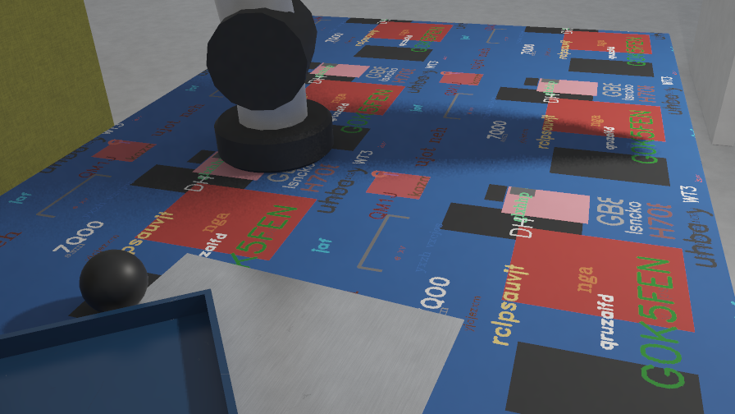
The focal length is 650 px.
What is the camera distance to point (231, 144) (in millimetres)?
605

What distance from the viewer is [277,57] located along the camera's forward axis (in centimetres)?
56.3

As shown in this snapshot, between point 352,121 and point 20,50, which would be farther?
point 20,50

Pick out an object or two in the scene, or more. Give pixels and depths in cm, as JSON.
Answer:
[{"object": "ball", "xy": [113, 280], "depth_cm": 41.4}]

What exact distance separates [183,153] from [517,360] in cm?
41.1

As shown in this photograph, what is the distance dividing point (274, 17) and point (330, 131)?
0.429 ft

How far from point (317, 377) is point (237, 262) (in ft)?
0.45

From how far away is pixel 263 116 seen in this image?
0.61m

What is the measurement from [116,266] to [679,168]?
484mm

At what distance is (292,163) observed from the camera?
0.61 meters

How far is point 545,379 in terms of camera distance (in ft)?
1.23

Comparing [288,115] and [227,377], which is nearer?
[227,377]

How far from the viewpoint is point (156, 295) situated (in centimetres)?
45.5

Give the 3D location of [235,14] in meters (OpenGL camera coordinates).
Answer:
(-0.112, 0.163, -0.552)

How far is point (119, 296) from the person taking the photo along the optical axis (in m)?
0.42

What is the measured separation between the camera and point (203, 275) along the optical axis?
0.47 meters

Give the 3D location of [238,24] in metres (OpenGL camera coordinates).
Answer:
(-0.109, 0.154, -0.549)

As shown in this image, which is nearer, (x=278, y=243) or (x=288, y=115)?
(x=278, y=243)
